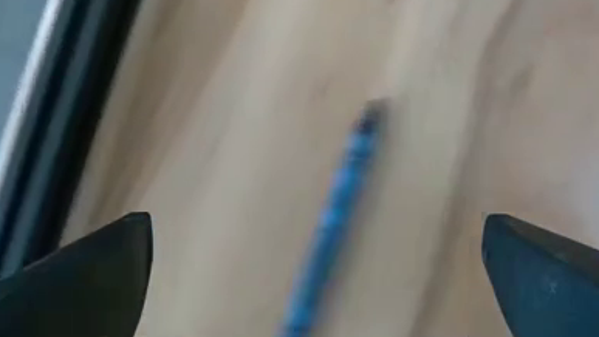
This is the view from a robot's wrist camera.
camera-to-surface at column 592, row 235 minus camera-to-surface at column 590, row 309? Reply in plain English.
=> Seen from the camera, the surface at column 592, row 235 lies further off than the surface at column 590, row 309 by about 75 mm.
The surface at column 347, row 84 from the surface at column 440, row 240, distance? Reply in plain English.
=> A string stretched from the surface at column 347, row 84 to the surface at column 440, row 240 would measure 59 mm.
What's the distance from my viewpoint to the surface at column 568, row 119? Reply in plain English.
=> Judging by eye, the surface at column 568, row 119 is 156 mm from the camera.
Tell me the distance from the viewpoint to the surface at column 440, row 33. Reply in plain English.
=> Relative to the camera, the surface at column 440, row 33 sits at a depth of 164 mm.
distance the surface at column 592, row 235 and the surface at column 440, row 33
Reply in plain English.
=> The surface at column 440, row 33 lies at a distance from the surface at column 592, row 235 of about 77 mm.
